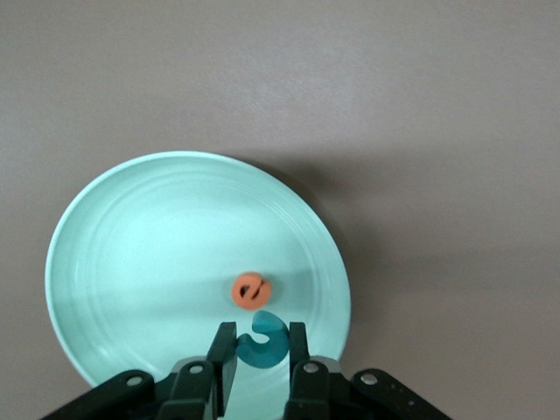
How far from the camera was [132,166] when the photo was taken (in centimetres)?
20.1

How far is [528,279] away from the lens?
0.737ft

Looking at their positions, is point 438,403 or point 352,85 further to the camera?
point 438,403

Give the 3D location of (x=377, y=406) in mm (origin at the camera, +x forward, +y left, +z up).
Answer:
(97, -27, -56)

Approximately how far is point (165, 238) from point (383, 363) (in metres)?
0.18

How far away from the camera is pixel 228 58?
0.20m

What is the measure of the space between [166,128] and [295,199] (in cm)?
9.5

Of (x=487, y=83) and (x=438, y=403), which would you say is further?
(x=438, y=403)

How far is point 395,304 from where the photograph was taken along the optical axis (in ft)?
0.77

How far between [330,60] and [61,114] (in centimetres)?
17.5

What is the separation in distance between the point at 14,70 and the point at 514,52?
1.000 feet

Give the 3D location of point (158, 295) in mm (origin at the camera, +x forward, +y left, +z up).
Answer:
(236, 86, -57)

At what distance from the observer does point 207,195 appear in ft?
0.71

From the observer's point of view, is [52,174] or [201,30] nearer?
[201,30]

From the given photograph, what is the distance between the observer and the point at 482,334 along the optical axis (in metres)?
0.23

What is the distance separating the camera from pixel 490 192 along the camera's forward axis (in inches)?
8.41

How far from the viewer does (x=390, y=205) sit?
8.62 inches

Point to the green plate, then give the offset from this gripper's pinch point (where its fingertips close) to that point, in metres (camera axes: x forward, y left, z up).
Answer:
(122, 254), offset (0.065, 0.098, 0.035)
